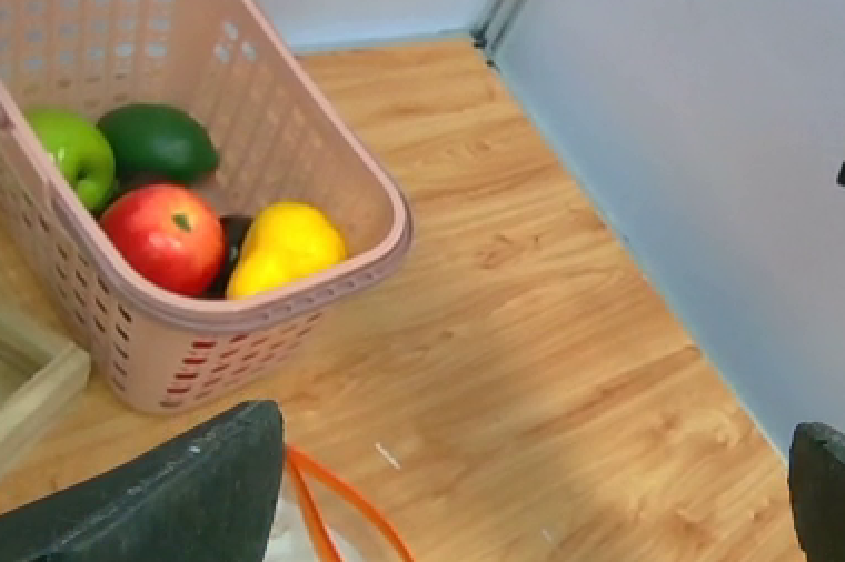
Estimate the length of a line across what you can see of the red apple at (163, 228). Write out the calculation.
Actual size ≈ 7.3 cm
Opposite edges: (129, 194), (212, 277)
Size in pixels = √((212 − 129)² + (277 − 194)²) = 117 px
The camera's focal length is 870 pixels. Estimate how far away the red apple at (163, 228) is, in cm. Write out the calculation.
Depth = focal length × actual size / size in pixels = 870 × 7.3 / 117 = 54.3 cm
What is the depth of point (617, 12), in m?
0.943
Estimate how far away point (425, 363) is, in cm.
73.8
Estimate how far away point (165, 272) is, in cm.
55.3
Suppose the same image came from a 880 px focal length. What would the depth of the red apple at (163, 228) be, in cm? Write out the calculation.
Depth = focal length × actual size / size in pixels = 880 × 7.3 / 117 = 54.9 cm
